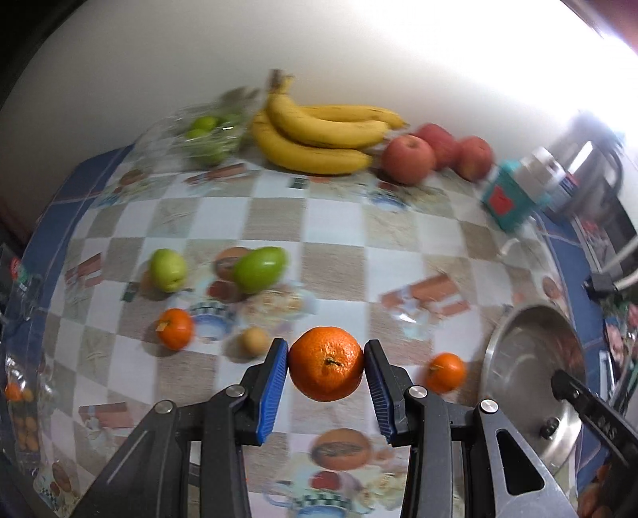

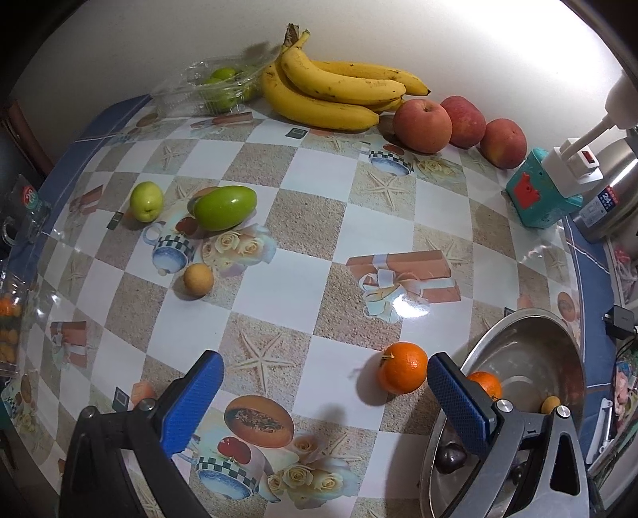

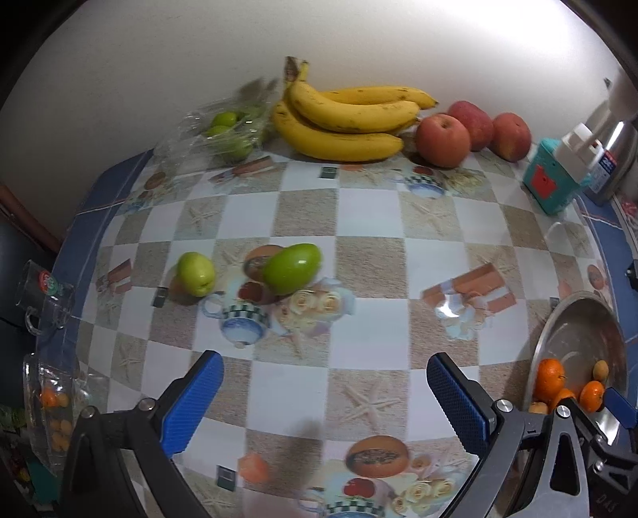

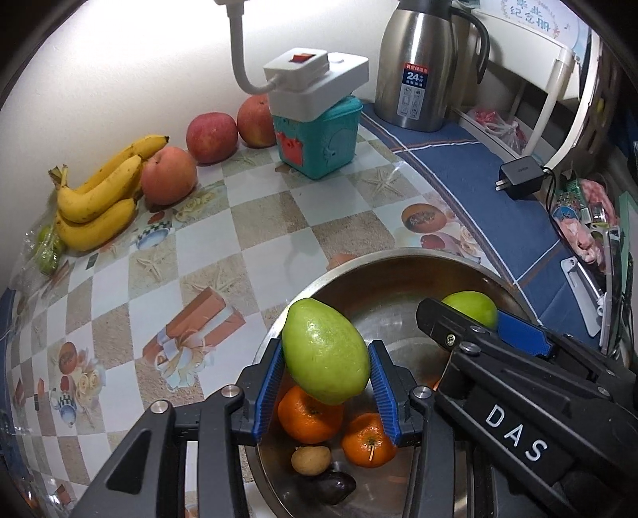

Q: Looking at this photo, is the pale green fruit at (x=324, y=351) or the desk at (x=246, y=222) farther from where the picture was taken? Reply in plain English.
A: Ranking the pale green fruit at (x=324, y=351) and the desk at (x=246, y=222) by depth, the farther comes out as the desk.
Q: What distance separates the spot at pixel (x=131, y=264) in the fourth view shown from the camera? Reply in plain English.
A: The camera sees the spot at pixel (x=131, y=264) in the fourth view shown at a depth of 20.7 centimetres.
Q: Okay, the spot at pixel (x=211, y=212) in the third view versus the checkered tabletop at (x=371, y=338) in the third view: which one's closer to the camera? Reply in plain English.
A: Of the spot at pixel (x=211, y=212) in the third view and the checkered tabletop at (x=371, y=338) in the third view, nearest the camera position is the checkered tabletop at (x=371, y=338) in the third view.
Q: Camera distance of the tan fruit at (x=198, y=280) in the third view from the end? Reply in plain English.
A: The tan fruit at (x=198, y=280) in the third view from the end is at a depth of 16.7 centimetres.
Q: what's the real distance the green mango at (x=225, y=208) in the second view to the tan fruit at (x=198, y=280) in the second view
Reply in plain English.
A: Between the green mango at (x=225, y=208) in the second view and the tan fruit at (x=198, y=280) in the second view, the distance is 6.2 centimetres.
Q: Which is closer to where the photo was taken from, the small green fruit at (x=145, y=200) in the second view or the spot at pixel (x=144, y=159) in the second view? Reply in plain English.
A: Measured from the camera, the closer of the small green fruit at (x=145, y=200) in the second view and the spot at pixel (x=144, y=159) in the second view is the small green fruit at (x=145, y=200) in the second view.
